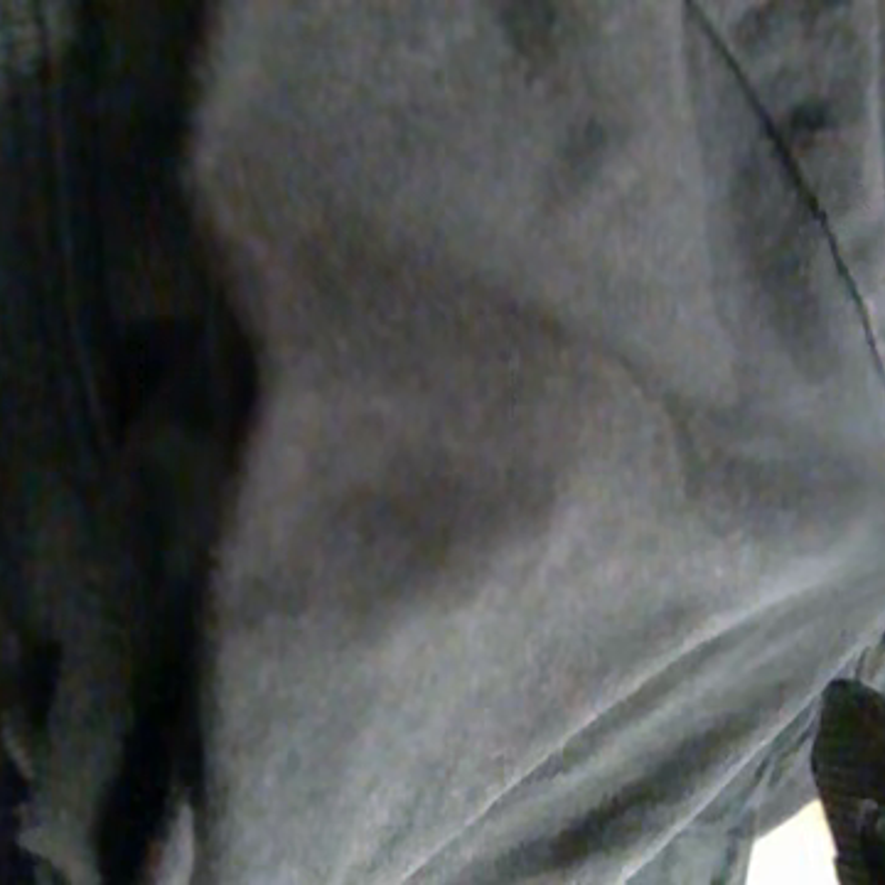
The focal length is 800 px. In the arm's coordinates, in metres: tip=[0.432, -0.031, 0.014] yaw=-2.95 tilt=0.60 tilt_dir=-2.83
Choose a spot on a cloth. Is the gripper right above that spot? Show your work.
Cloth: pixel (650, 259)
Where the gripper would land: (421, 706)
Gap right in the image ≈ 0.040 m
Gap up in the image ≈ 0.050 m
Image right, in the arm's axes = (cos(yaw), sin(yaw)) = (cos(-2.95), sin(-2.95)) = (-0.982, -0.190)
Image up, in the arm's axes = (-sin(yaw), cos(yaw)) = (0.190, -0.982)
Move = gap right × image right + gap up × image up = 0.040 × (-0.982, -0.190) + 0.050 × (0.190, -0.982) = (-0.030, -0.057) m
Goal = tip + move = (0.432, -0.031) + (-0.030, -0.057) = (0.402, -0.088) m
Length of the move = √((-0.030)² + (-0.057)²) = 0.064 m
Lined up (within 0.02 m)? 0.064 ≥ 0.02, so no
